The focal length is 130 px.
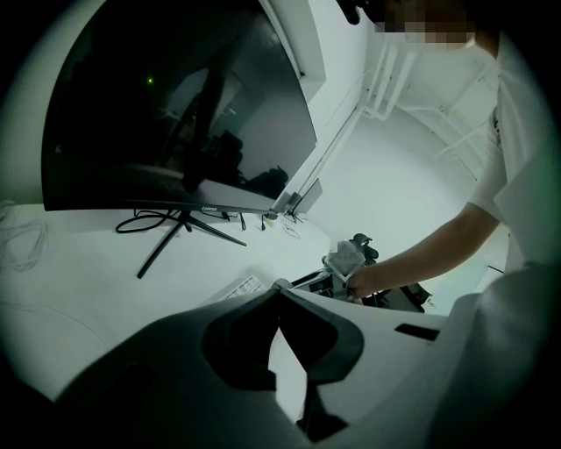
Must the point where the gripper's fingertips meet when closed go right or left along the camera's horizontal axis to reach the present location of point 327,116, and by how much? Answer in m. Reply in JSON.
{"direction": "right", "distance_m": 0.437}

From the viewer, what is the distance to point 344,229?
1.89m

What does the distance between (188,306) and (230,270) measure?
14.4 centimetres

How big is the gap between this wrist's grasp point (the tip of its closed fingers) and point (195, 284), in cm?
21.7

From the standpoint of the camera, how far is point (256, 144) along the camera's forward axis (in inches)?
10.32

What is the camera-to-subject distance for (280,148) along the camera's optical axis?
0.33 m

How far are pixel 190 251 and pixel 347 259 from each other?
357mm

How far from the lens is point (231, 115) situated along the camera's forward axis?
175mm

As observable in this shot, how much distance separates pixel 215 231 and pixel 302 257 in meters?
0.46

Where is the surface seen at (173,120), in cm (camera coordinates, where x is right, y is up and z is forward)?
(-13.5, 13.7, 11.9)

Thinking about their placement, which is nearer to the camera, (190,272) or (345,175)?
(190,272)

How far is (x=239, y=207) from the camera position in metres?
0.39

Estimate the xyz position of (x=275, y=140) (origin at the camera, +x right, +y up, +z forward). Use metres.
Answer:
(-0.003, 0.208, 0.296)

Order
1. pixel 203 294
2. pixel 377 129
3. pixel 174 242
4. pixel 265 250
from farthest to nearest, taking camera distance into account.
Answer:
pixel 377 129
pixel 265 250
pixel 174 242
pixel 203 294

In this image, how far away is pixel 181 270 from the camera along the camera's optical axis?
0.756 feet

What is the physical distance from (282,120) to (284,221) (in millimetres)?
855

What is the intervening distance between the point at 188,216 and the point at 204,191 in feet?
0.46

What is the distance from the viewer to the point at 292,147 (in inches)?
14.44

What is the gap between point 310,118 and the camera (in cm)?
32.0

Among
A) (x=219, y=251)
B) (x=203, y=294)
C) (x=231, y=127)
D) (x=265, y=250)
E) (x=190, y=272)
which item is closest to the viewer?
(x=231, y=127)

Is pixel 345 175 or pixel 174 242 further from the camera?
pixel 345 175

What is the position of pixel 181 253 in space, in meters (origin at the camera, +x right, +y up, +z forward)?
(-0.220, -0.065, 0.266)

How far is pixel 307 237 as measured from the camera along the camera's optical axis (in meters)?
1.09

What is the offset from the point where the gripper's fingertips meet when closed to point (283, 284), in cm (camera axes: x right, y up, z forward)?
(0.9, -9.9, 21.1)

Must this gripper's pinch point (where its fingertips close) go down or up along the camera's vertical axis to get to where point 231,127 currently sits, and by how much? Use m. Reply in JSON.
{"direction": "up", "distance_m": 0.222}

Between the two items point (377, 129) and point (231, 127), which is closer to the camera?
point (231, 127)

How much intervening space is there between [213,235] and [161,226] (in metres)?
0.15
